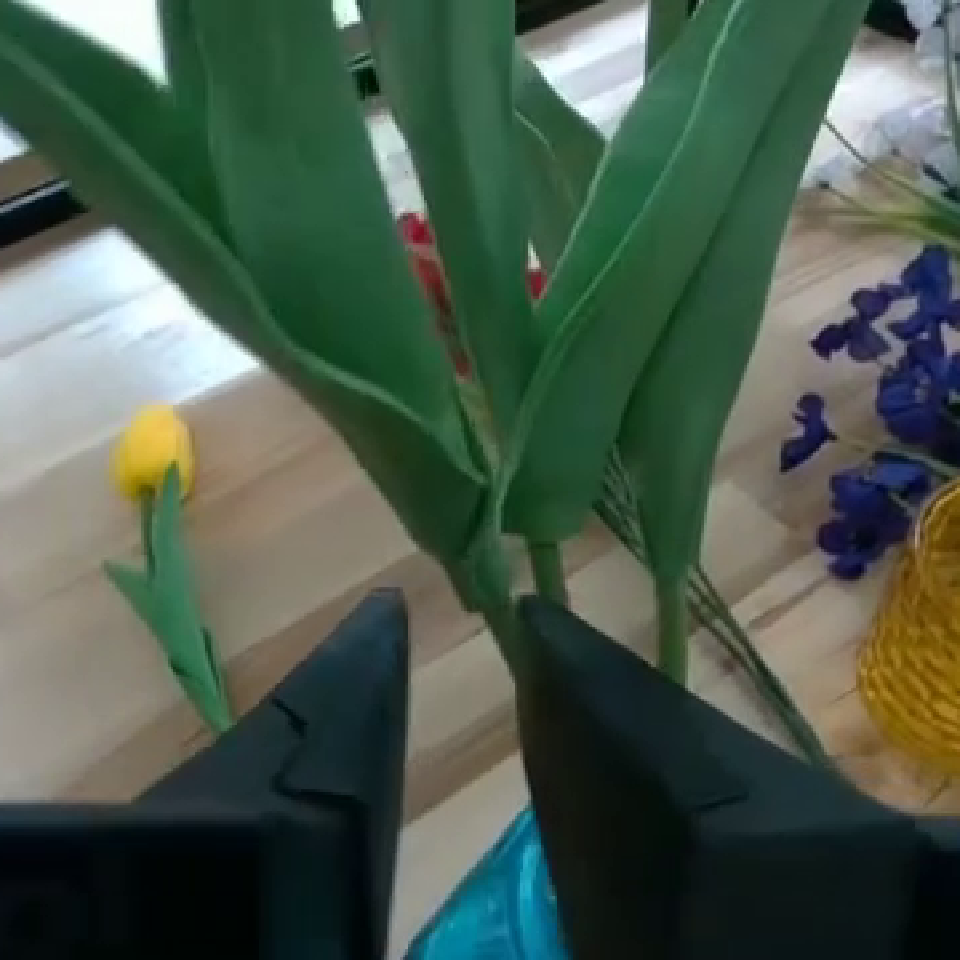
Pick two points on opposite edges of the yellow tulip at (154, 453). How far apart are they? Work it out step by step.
Real span ≈ 3.2 cm
Edges: (113, 453), (193, 453)
Span in the image = 193 - 113 = 80 px
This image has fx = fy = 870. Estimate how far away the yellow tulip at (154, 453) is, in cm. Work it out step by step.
Distance = focal length · real span / span in the image = 870 · 3.2 / 80 = 34.8 cm
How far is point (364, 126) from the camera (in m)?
0.07
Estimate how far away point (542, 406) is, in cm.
10.4
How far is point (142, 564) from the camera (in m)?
0.35
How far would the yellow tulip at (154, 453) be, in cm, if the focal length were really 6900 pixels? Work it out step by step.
Distance = focal length · real span / span in the image = 6900 · 3.2 / 80 = 276.0 cm
